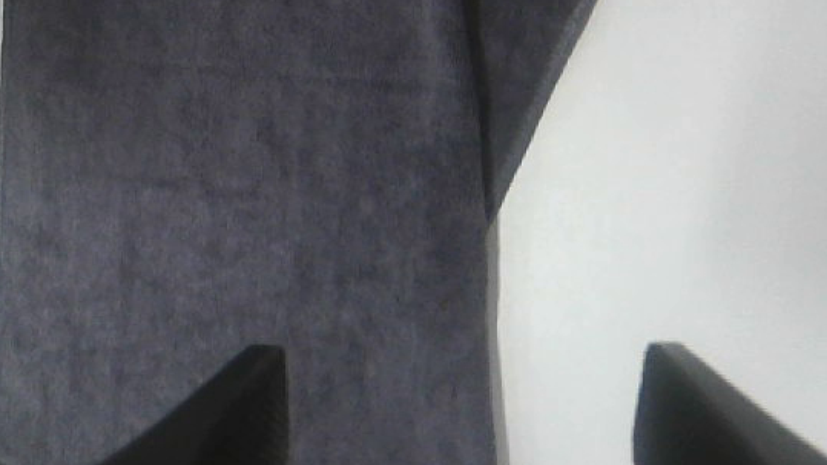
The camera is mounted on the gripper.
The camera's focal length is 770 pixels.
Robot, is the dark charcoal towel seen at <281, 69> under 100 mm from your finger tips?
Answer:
No
